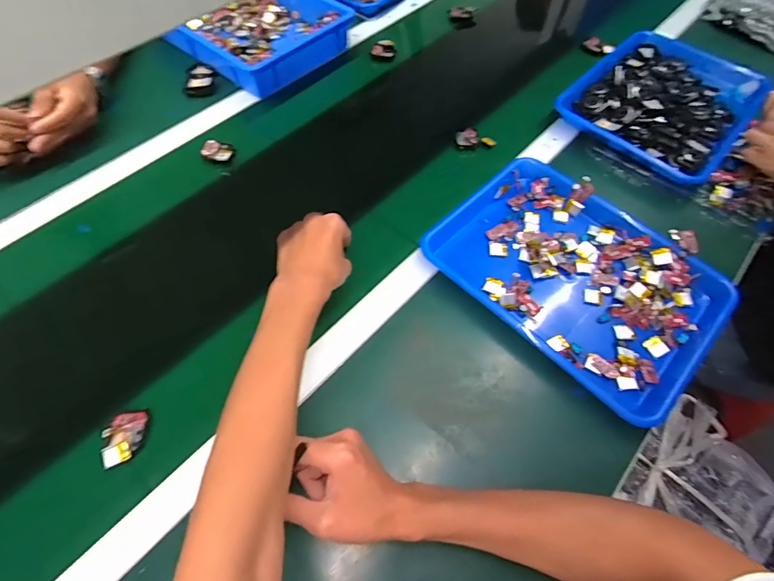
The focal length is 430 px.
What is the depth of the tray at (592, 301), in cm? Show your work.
Edge pixels: (471, 197), (699, 368)
True size ≈ 36.3 cm
Apparent size = √((699 − 471)² + (368 − 197)²) = 285 px
Depth = focal length × true size / apparent size = 430 × 36.3 / 285 = 54.8 cm
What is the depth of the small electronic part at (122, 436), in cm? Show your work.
Edge pixels: (148, 410), (104, 469)
True size ≈ 7.5 cm
Apparent size = √((148 − 104)² + (469 − 410)²) = 74 px
Depth = focal length × true size / apparent size = 430 × 7.5 / 74 = 43.6 cm
